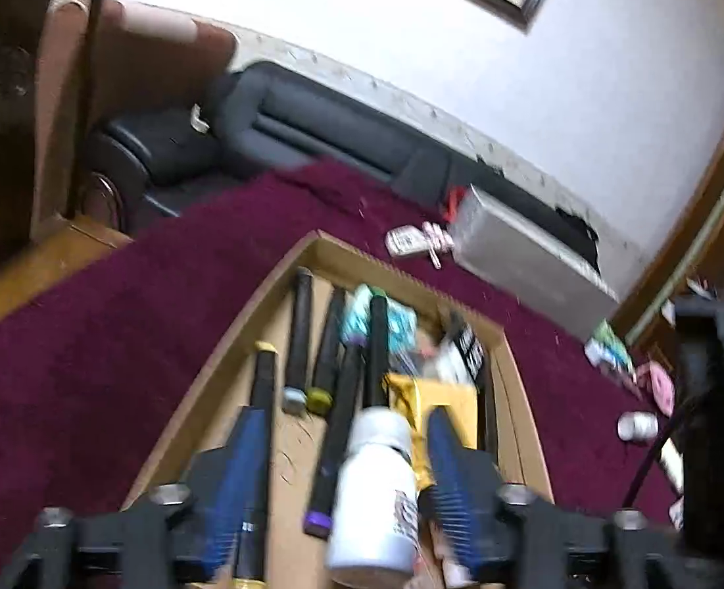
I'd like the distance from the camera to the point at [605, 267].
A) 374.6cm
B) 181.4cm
B

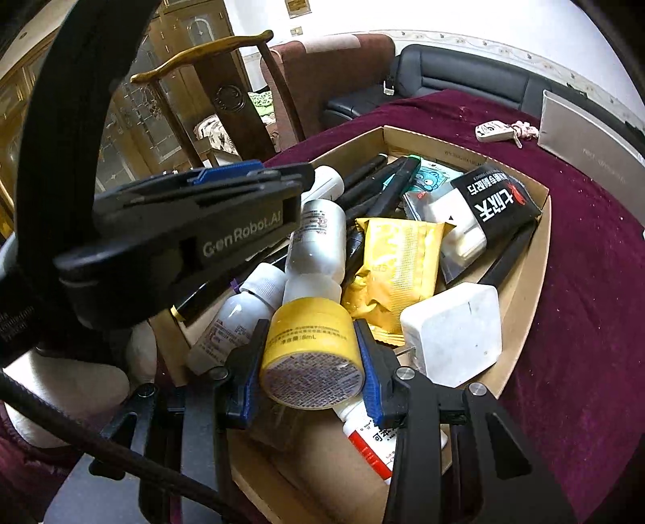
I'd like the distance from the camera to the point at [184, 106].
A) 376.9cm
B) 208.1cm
B

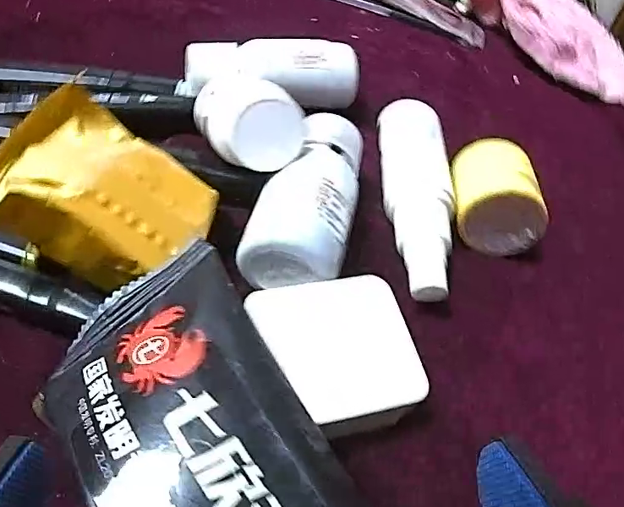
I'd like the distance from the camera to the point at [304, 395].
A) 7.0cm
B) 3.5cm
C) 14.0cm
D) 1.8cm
C

